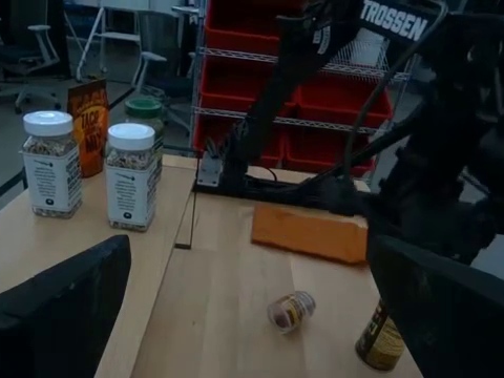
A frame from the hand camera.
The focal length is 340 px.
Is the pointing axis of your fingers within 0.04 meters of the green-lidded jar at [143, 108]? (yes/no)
no
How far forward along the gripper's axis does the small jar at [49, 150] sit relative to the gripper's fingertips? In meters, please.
0.225 meters
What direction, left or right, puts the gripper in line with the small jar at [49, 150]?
left
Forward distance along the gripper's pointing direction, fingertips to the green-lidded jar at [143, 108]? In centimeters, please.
30.9 centimeters
